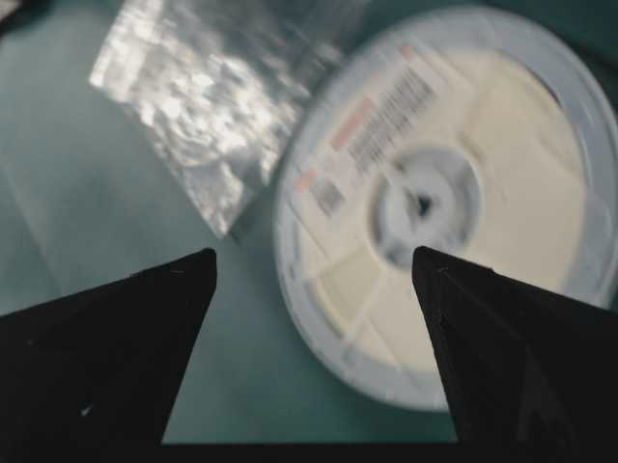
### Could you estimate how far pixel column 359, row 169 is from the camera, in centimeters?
31.8

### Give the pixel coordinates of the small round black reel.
Not in view.

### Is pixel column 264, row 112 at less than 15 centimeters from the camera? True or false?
False.

